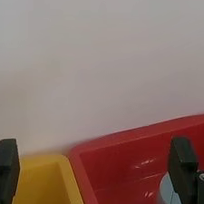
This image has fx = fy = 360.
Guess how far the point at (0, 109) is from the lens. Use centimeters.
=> 30.4 cm
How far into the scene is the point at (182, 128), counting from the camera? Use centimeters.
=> 37.1 cm
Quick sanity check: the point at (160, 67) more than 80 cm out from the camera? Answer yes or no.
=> no
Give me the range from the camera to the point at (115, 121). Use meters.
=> 0.356 m
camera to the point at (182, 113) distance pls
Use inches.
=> 14.8 in
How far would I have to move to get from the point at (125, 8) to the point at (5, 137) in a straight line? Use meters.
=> 0.156 m
